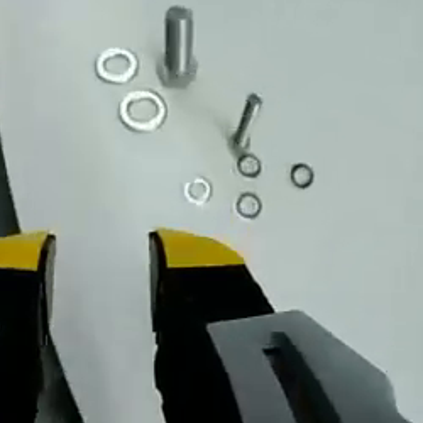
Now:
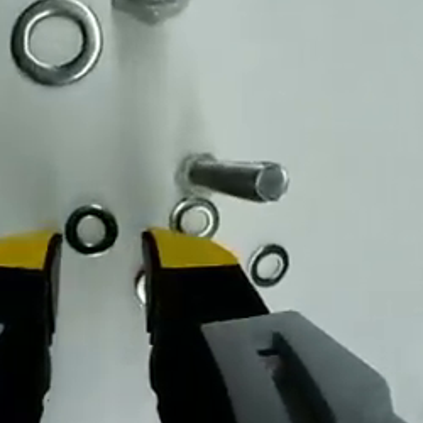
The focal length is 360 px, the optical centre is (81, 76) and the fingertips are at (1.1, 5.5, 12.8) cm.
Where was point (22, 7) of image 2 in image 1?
[118, 103]
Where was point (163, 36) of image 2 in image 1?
[193, 90]
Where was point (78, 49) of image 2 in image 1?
[155, 112]
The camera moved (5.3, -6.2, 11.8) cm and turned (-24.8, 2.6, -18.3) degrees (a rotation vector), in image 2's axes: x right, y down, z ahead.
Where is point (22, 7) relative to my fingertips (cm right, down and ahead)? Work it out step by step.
Same point in image 1: (118, 103)
Lens distortion: small
With the camera's turn undone = (118, 103) rotated by (24.8, -2.6, 18.3) degrees = (118, -47)
Parallax in x = 118 − 22 = 96 px
Pixels from centre = 118 − 81 = 37 px
Depth = (focal length × move right − pixels from centre × move ahead) ÷ parallax = (360 × 5.3 − 37 × 11.8) ÷ 96 = (1908 − 436.6) ÷ 96 = 1471.4 ÷ 96 = 15.3 cm
Right of the camera = (x − centre x) × depth ÷ focal length = (22 − 81) × 15.3 ÷ 360 = -2.5 cm
Down from the camera = (y − centre y) × depth ÷ focal length = (7 − 76) × 15.3 ÷ 360 = -2.9 cm
From the fingertips = (right, down, depth) − fingertips = (-2.5, -2.9, 15.3) − (1.1, 5.5, 12.8) = (-3.6, -8.4, 2.5) cm
Would the fingertips close on that exact spot? no
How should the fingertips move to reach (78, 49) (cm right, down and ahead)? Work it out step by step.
Same point in image 1: (155, 112)
Lens distortion: small
With the camera's turn undone = (155, 112) rotated by (24.8, -2.6, 18.3) degrees = (151, -25)
Parallax in y = -25 − 49 = -74 px
Pixels from centre = -25 − 76 = -101 px
Depth = (focal length × move down − pixels from centre × move ahead) ÷ parallax = (360 × (-6.2) − (-101) × 11.8) ÷ (-74) = (-2232 − (-1191.8)) ÷ (-74) = -1040.2 ÷ (-74) = 14.1 cm
Right of the camera = (x − centre x) × depth ÷ focal length = (78 − 81) × 14.1 ÷ 360 = -0.1 cm
Down from the camera = (y − centre y) × depth ÷ focal length = (49 − 76) × 14.1 ÷ 360 = -1.1 cm
From the fingertips = (right, down, depth) − fingertips = (-0.1, -1.1, 14.1) − (1.1, 5.5, 12.8) = (-1.2, -6.6, 1.3) cm
Would the fingertips close on that exact spot? no
